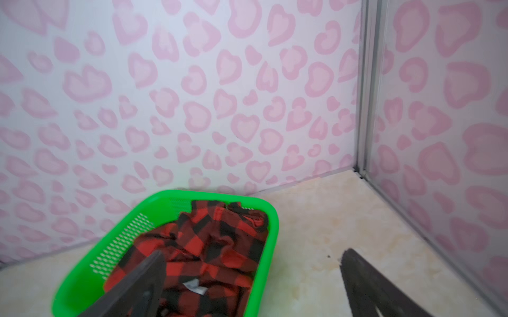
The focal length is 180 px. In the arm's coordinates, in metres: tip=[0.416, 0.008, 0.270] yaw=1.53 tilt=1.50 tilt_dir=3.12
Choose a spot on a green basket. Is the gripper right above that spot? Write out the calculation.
Green basket: pixel (275, 224)
Going straight down, the gripper lands: below the image
Gap right in the image: about -0.005 m
Gap up in the image: about 0.154 m
Image right, in the arm's axes = (cos(yaw), sin(yaw)) = (cos(1.53), sin(1.53)) = (0.041, 0.999)
Image up, in the arm's axes = (-sin(yaw), cos(yaw)) = (-0.999, 0.041)
Move = gap right * image right + gap up * image up = -0.005 * (0.041, 0.999) + 0.154 * (-0.999, 0.041) = (-0.154, 0.001) m
Target = tip + move = (0.416, 0.008) + (-0.154, 0.001) = (0.262, 0.009) m
Length of the move = sqrt((-0.154)^2 + 0.001^2) = 0.154 m
Lined up (within 0.02 m)? 0.154 >= 0.02, so no
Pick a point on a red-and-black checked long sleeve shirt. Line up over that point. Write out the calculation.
Red-and-black checked long sleeve shirt: pixel (214, 246)
Going straight down, the gripper lands: below the image
Gap right in the image: about -0.128 m
Gap up in the image: about 0.154 m
Image right, in the arm's axes = (cos(yaw), sin(yaw)) = (cos(1.53), sin(1.53)) = (0.041, 0.999)
Image up, in the arm's axes = (-sin(yaw), cos(yaw)) = (-0.999, 0.041)
Move = gap right * image right + gap up * image up = -0.128 * (0.041, 0.999) + 0.154 * (-0.999, 0.041) = (-0.159, -0.122) m
Target = tip + move = (0.416, 0.008) + (-0.159, -0.122) = (0.257, -0.114) m
Length of the move = sqrt((-0.159)^2 + (-0.122)^2) = 0.200 m
Lined up before the move (within 0.02 m)? 0.200 >= 0.02, so no
